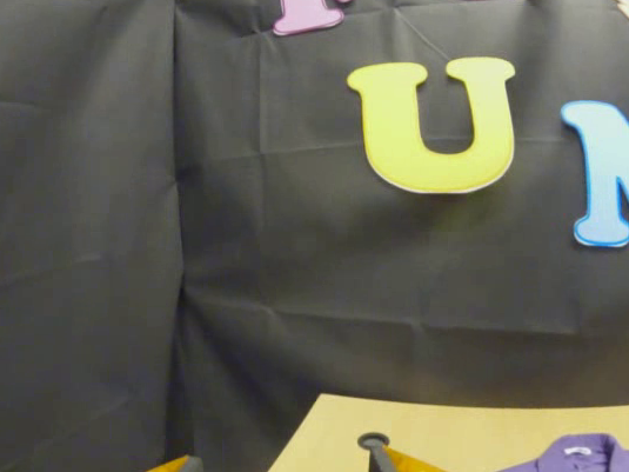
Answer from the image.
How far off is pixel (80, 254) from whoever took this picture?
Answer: 74.5 cm.
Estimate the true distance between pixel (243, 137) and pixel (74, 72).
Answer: 50.1 cm.
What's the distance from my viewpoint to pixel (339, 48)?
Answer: 87.4 cm.
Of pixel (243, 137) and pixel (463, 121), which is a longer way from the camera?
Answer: Pixel (243, 137).
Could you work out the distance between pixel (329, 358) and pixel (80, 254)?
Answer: 66.7 cm.
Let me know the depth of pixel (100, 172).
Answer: 81.0 cm.
